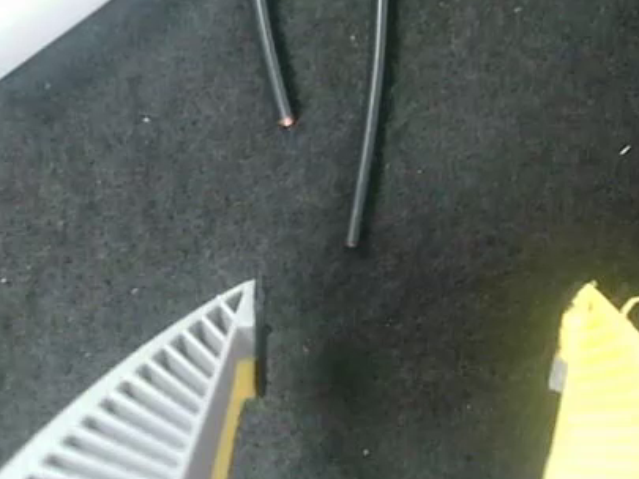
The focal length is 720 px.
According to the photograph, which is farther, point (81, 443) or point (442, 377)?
point (442, 377)

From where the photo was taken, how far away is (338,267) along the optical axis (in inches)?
5.68

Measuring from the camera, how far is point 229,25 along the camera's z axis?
0.15 meters

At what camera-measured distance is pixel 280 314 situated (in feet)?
0.48

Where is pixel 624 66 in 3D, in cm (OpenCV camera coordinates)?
(6.0, -3.4, 14.0)

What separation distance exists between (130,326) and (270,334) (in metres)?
0.03

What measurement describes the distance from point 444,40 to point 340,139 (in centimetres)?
2.9

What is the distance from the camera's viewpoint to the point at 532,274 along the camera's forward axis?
5.52 inches

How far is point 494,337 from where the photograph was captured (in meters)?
0.14

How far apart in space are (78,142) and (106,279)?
2.9 centimetres

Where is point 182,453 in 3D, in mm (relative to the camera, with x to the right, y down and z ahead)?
(-16, 25, 87)

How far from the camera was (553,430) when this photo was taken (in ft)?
0.45

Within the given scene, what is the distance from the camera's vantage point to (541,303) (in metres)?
0.14

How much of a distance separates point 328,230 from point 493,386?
0.04m

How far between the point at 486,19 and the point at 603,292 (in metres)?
0.06

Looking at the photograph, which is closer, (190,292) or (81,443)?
(81,443)

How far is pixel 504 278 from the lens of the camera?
0.461 feet

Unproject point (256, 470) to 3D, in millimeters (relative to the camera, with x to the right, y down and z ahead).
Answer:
(-12, 45, 144)

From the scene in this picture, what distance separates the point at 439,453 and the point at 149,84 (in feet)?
0.31

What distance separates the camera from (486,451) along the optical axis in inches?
5.50
